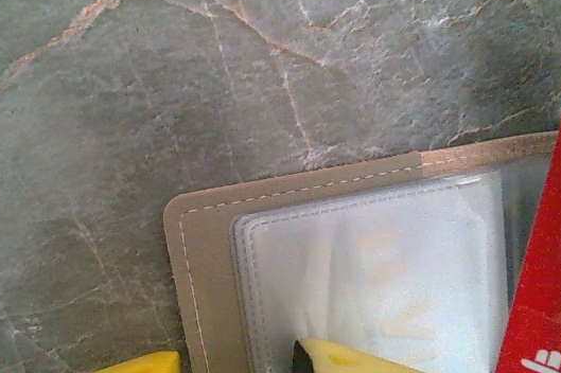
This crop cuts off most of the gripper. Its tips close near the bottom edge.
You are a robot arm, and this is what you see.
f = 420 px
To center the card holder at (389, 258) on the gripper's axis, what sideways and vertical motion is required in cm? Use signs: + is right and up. [3.6, 1.8]
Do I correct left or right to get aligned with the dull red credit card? right
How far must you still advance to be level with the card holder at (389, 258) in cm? 1.5
